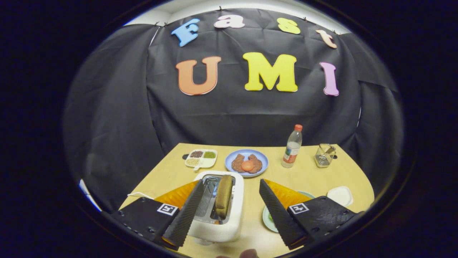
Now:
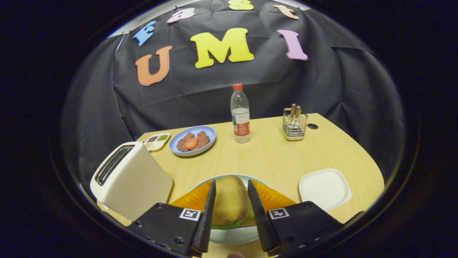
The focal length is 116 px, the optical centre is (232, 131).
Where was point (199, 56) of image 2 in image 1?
[250, 78]
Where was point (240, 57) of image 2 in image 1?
[287, 87]
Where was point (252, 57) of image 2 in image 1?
[296, 89]
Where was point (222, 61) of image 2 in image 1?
[270, 88]
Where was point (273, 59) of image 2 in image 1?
[313, 93]
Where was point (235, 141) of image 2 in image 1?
[282, 166]
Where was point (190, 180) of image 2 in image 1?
[257, 198]
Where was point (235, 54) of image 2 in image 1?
[283, 83]
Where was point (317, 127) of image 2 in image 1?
[336, 157]
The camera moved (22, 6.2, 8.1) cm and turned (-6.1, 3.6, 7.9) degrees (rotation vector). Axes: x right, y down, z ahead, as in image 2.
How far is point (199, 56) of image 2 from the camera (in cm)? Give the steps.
Same point in image 1: (250, 78)
Lens distortion: too large to triangulate
Depth by eye ≈ 54.5 cm
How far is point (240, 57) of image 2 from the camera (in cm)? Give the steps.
Same point in image 1: (287, 87)
Lens distortion: too large to triangulate
Depth by eye ≈ 55.4 cm
